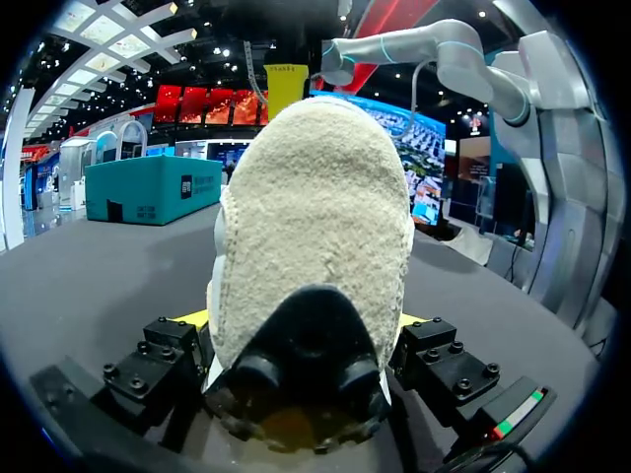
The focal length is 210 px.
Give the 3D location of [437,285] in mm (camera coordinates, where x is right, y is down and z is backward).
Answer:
(155, 60, -213)

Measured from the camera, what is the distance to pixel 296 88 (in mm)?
104

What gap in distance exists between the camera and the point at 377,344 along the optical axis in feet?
0.198

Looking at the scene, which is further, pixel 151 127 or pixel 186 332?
pixel 151 127

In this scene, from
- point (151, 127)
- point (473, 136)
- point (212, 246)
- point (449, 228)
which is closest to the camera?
point (212, 246)

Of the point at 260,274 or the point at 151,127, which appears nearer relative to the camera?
the point at 260,274

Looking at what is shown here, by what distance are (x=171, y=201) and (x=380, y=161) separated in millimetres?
428

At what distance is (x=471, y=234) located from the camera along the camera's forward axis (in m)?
1.639

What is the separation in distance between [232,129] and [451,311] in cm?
628.2

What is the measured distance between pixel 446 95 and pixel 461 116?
73.6 centimetres

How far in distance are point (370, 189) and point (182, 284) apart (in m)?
0.187

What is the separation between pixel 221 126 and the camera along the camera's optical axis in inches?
194.90

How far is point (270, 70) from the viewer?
0.091 metres

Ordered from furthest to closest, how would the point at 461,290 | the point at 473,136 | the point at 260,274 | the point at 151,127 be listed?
the point at 151,127 → the point at 473,136 → the point at 461,290 → the point at 260,274

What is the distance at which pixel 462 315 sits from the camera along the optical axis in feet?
0.492

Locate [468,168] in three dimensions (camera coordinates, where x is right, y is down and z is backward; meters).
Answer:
(3.739, -1.570, -3.648)

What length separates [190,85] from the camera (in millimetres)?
4102

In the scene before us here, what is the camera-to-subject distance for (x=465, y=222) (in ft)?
12.509

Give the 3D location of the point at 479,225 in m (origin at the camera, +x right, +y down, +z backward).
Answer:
(1.952, -0.124, -1.801)

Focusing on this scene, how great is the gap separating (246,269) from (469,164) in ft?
17.851

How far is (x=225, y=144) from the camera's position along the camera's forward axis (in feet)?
17.007

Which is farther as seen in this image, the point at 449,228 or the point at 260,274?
the point at 449,228
